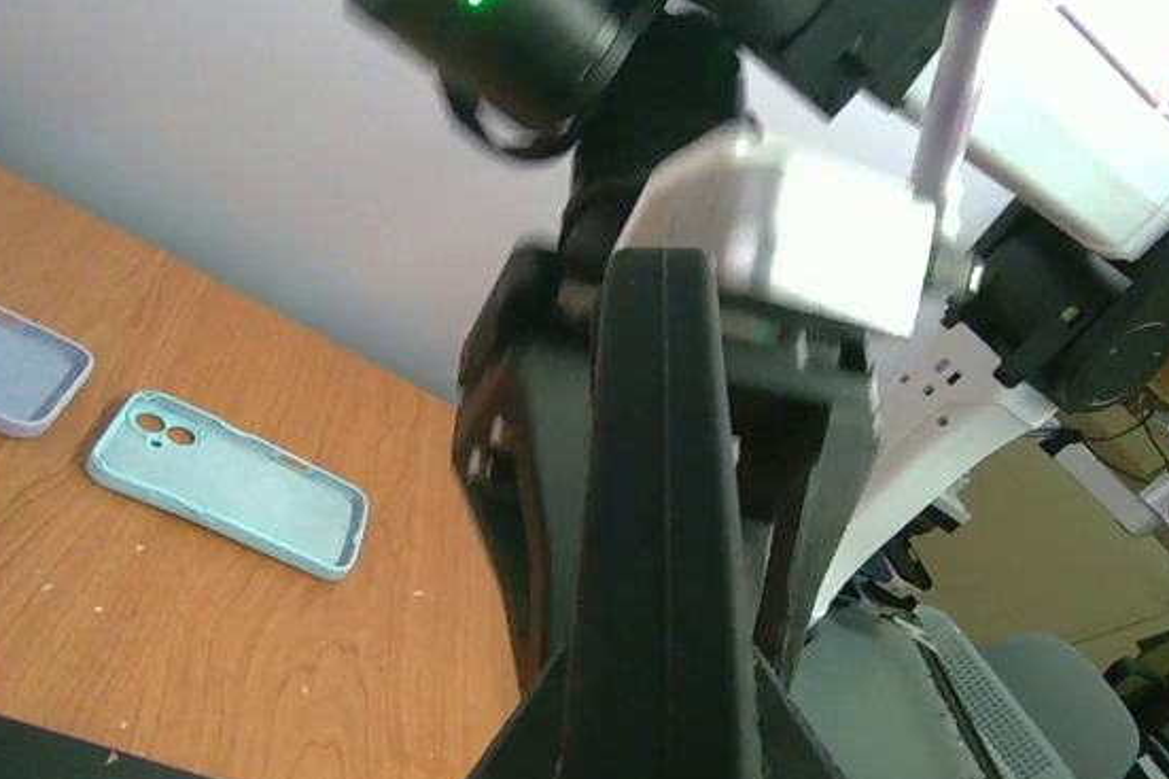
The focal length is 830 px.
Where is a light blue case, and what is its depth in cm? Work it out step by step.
Location: (228, 485)
Endpoints: (106, 428), (362, 536)
Span in the image = √((362 - 106)² + (536 - 428)²) = 278 px
True span ≈ 15.4 cm
Depth = focal length · true span / span in the image = 830 · 15.4 / 278 = 46.0 cm
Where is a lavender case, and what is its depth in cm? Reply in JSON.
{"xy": [11, 361], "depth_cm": 44.3}
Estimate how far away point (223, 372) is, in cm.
55.6
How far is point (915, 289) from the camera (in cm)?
15.3
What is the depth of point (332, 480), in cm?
53.7
